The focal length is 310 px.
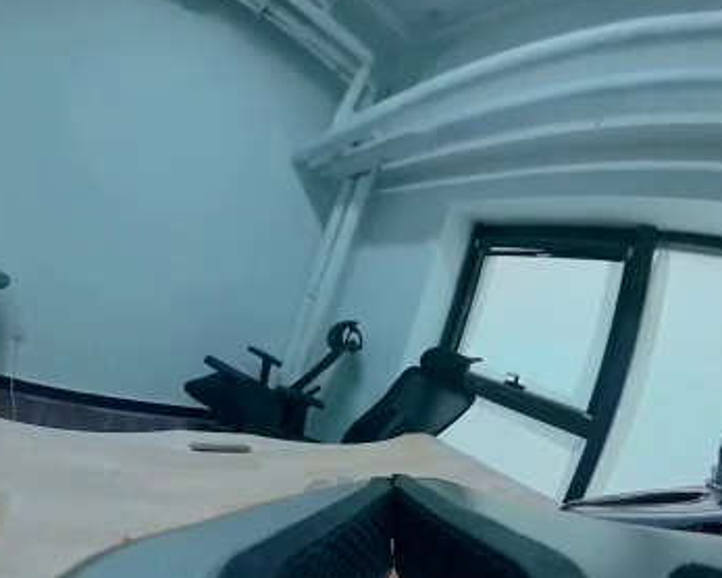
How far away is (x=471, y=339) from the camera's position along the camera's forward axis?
164.3 centimetres

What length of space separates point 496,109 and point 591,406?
1.272 m

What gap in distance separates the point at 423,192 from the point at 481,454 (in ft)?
4.877

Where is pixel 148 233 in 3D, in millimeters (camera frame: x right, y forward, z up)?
(-1210, 1630, 335)

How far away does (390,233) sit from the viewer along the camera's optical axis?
193.7 centimetres

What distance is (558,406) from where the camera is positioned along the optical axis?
1.162m

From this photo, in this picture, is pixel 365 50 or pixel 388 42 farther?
pixel 388 42

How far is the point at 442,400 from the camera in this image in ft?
3.869

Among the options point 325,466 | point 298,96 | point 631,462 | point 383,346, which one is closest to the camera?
point 325,466

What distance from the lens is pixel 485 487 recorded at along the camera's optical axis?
63.6cm

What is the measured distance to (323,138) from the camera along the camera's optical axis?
184.4 cm

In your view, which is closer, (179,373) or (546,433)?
(546,433)

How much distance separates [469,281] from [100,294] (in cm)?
205.8

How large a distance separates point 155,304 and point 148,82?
131.4 cm

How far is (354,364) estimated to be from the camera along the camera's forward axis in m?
1.796

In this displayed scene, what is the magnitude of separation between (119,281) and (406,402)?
65.69 inches

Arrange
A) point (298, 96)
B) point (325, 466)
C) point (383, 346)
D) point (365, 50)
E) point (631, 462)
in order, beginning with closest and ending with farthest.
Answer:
point (325, 466) < point (631, 462) < point (383, 346) < point (365, 50) < point (298, 96)

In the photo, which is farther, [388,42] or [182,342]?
[388,42]

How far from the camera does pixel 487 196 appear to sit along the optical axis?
4.851 ft

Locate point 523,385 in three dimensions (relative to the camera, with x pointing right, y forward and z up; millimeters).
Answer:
(777, 1350, -455)

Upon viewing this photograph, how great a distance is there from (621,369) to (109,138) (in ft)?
8.836

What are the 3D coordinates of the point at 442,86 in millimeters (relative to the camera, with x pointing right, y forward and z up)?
(310, 1131, 812)

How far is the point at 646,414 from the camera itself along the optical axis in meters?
0.911
